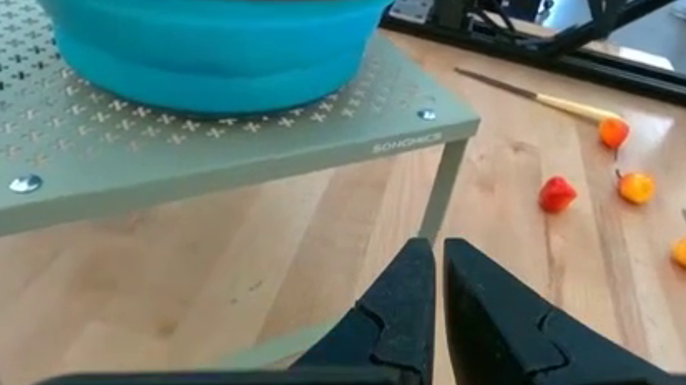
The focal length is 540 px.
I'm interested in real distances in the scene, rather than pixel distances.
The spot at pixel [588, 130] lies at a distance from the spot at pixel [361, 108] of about 0.442m.
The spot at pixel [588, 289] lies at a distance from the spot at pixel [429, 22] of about 0.464m.
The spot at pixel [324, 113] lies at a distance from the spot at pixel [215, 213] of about 0.195m.
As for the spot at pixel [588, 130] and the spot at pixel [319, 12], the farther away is the spot at pixel [588, 130].
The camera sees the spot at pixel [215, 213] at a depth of 0.421m.
